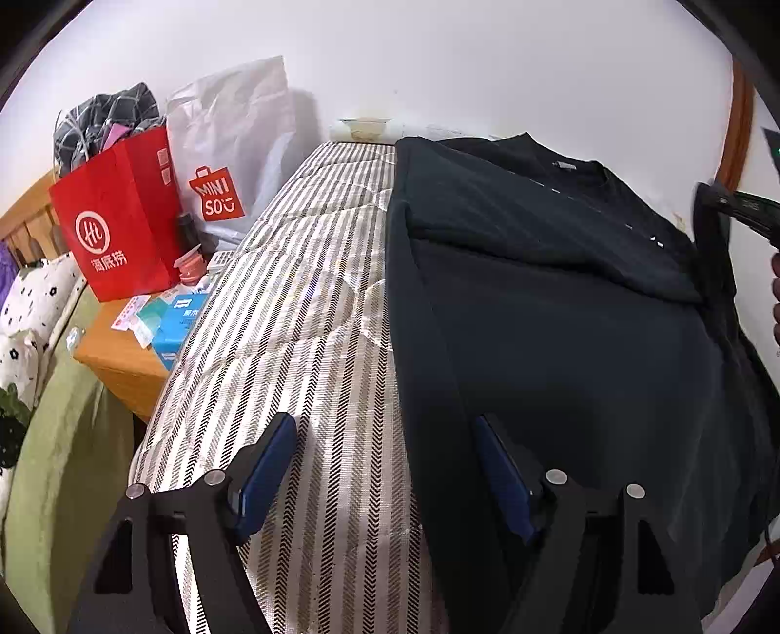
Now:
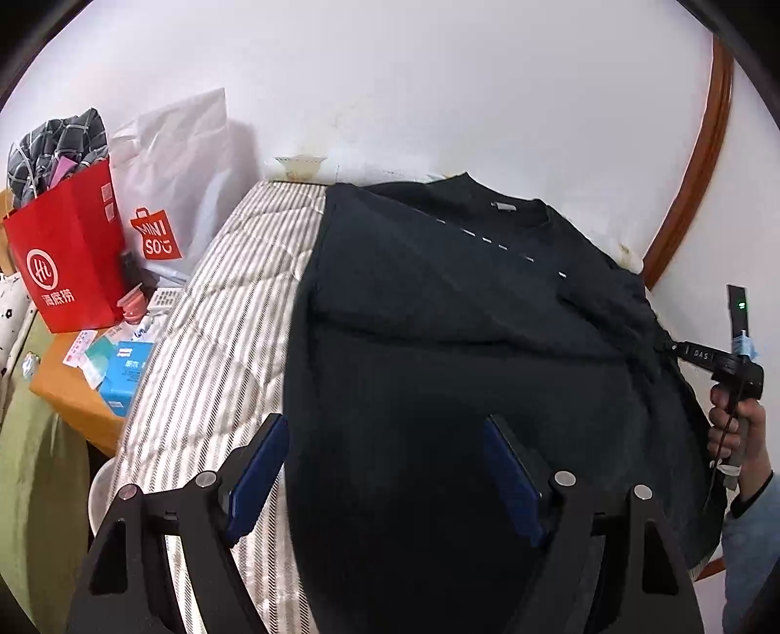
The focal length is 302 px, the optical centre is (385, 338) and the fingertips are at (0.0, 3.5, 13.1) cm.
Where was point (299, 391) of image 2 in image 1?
[408, 288]
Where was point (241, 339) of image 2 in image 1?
[329, 253]
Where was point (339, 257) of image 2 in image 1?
[425, 187]
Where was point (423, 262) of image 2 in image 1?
[505, 197]
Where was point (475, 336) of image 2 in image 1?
[567, 258]
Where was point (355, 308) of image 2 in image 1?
[452, 225]
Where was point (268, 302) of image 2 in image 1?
[355, 224]
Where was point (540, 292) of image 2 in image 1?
[614, 236]
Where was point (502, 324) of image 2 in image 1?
[589, 252]
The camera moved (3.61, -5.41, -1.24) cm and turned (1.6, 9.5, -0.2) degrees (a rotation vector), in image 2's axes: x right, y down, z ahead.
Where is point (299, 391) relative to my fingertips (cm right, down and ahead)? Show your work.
In image 1: (408, 288)
Lens distortion: small
With the camera's turn undone = (408, 288) rotated by (-1.6, -9.5, 0.2) degrees = (358, 297)
Shift in y = 297 - 391 = -94 px
Pixels from centre = 297 - 338 = -41 px
Depth = (focal length * move down - pixels from centre * move ahead) / shift = (302 * (-5.41) - (-41) * (-1.24)) / (-94) = (-1633.82 - 50.84) / (-94) = -1684.66 / (-94) = 17.9 cm
Right of the camera: about -5.4 cm
Down from the camera: about 3.3 cm
Offset = (right, down, depth) - fingertips = (-5.4, 3.3, 17.9) - (0.0, 3.5, 13.1) = (-5.4, -0.2, 4.8) cm
Between the fingers? no
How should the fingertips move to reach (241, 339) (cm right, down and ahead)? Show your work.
In image 1: (329, 253)
Lens distortion: small
With the camera's turn undone = (329, 253) rotated by (-1.6, -9.5, 0.2) degrees = (276, 258)
Shift in y = 258 - 339 = -81 px
Pixels from centre = 258 - 338 = -80 px
Depth = (focal length * move down - pixels from centre * move ahead) / shift = (302 * (-5.41) - (-80) * (-1.24)) / (-81) = (-1633.82 - 99.2) / (-81) = -1733.02 / (-81) = 21.4 cm
Right of the camera: about -11.1 cm
Down from the camera: about 0.0 cm
Offset = (right, down, depth) - fingertips = (-11.1, 0.0, 21.4) - (0.0, 3.5, 13.1) = (-11.1, -3.5, 8.3) cm
Between the fingers? no
